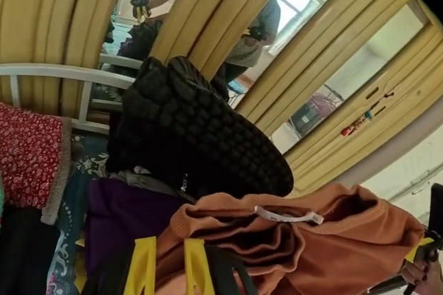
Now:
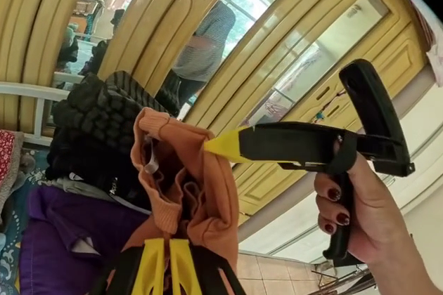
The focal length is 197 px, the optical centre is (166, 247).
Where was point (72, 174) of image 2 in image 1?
[137, 167]
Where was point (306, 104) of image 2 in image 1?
[355, 102]
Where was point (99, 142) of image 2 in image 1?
[178, 137]
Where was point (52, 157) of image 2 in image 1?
[116, 149]
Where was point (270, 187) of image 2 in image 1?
[312, 180]
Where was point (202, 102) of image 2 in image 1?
[255, 93]
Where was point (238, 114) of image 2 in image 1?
[290, 107]
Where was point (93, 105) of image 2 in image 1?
[171, 97]
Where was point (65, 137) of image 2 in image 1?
[134, 128]
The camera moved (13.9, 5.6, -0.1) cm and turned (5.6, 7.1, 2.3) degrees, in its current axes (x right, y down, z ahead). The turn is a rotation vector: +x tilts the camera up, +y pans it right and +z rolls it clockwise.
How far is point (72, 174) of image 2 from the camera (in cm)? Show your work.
Same point in image 1: (137, 167)
Lens distortion: too large to triangulate
Estimated depth ≈ 57.3 cm
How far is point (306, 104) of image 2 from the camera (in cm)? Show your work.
Same point in image 1: (355, 102)
Lens distortion: too large to triangulate
Estimated depth ≈ 87.7 cm
